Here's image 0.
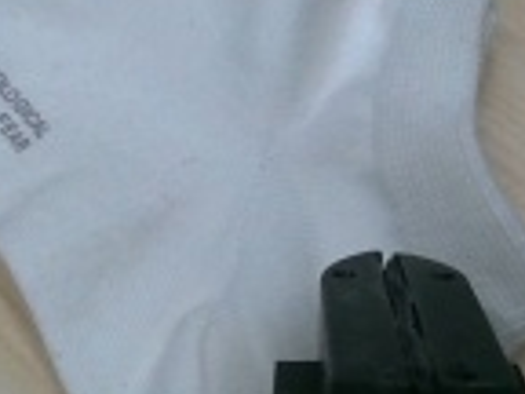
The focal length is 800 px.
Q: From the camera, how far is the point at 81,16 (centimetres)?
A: The point at 81,16 sits about 14.2 centimeters away.
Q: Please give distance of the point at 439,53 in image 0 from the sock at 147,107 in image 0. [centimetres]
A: It comes to 4.5 centimeters.
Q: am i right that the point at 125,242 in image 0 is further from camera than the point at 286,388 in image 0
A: yes
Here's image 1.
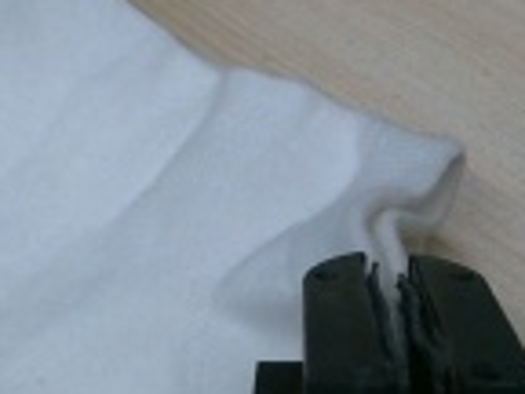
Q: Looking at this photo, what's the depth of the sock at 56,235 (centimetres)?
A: The sock at 56,235 sits about 16.7 centimeters away.
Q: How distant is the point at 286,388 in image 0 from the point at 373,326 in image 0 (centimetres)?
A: Close to 1.1 centimeters.
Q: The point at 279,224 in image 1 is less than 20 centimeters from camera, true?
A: yes
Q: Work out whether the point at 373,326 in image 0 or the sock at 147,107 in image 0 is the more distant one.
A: The sock at 147,107 in image 0, it's more distant.
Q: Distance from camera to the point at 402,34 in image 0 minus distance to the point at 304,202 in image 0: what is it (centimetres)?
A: 2.1 centimeters.
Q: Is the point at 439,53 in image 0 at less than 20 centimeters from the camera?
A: yes
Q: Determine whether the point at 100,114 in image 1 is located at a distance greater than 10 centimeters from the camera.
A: yes
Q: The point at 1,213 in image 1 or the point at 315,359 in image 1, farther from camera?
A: That's the point at 1,213 in image 1.
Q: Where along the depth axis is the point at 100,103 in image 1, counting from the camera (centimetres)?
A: I'd estimate 17.8 centimeters.
